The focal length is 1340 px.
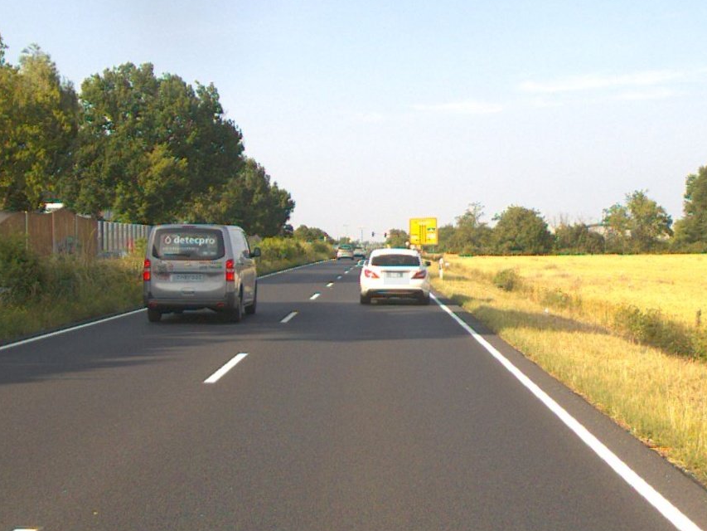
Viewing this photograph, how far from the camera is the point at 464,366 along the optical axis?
17.1 metres

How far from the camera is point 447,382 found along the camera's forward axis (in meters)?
14.9

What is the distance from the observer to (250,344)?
67.4 ft

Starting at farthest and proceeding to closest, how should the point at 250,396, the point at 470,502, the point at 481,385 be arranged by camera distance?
the point at 481,385, the point at 250,396, the point at 470,502

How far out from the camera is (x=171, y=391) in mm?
14187

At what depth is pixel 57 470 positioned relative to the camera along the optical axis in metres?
9.17

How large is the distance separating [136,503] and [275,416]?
4.10 m

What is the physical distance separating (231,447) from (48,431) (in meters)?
1.83

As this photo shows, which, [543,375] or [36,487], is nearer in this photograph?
[36,487]

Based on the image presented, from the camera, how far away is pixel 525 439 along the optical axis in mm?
10692

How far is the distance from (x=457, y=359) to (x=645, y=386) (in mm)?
4380

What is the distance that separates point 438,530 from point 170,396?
683cm

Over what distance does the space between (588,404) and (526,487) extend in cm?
464

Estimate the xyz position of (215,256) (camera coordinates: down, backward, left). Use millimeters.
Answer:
(-161, -24924, 2539)

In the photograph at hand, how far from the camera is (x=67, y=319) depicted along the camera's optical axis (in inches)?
1037

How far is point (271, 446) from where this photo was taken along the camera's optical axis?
10.4m

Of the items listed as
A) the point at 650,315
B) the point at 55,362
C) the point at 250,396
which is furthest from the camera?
the point at 650,315

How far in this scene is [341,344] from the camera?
20.7 meters

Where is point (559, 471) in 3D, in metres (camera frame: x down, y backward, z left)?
(1.35, -9.19, -1.42)

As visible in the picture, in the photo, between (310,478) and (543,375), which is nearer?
(310,478)

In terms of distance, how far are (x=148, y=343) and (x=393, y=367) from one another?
5260mm

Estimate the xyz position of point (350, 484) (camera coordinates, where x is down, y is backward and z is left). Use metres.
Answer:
(1.34, -8.64, 0.02)

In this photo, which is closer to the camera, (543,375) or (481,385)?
(481,385)
